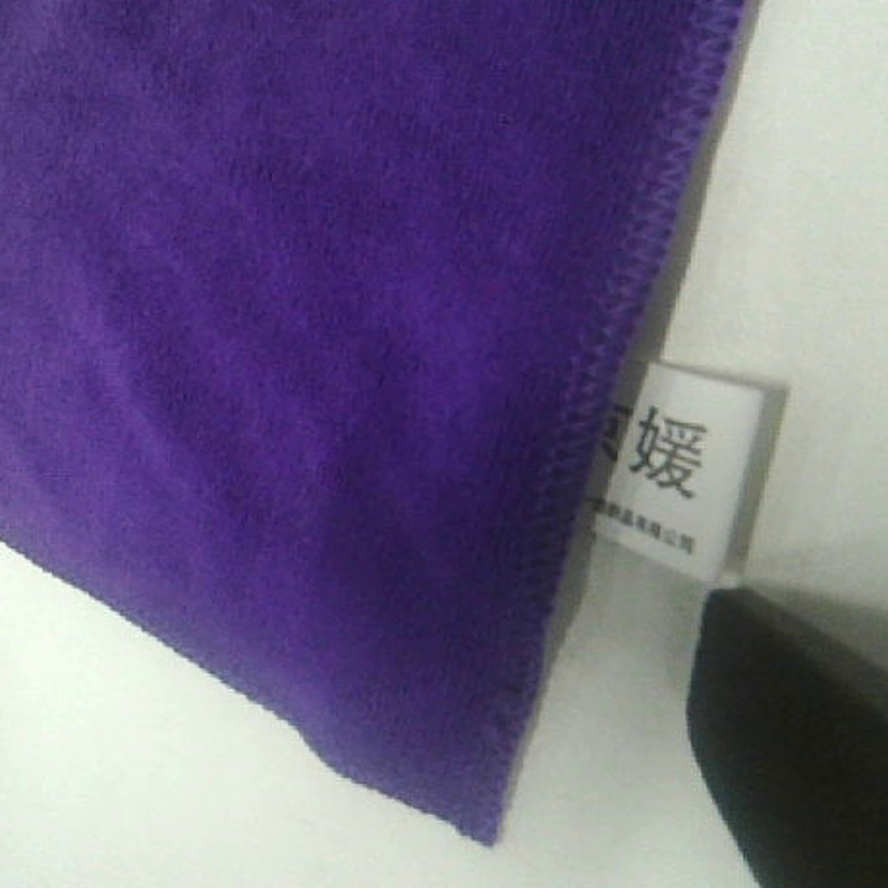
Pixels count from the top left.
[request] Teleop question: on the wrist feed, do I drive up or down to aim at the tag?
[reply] Up.
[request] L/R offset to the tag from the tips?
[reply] Roughly 1.5 inches right.
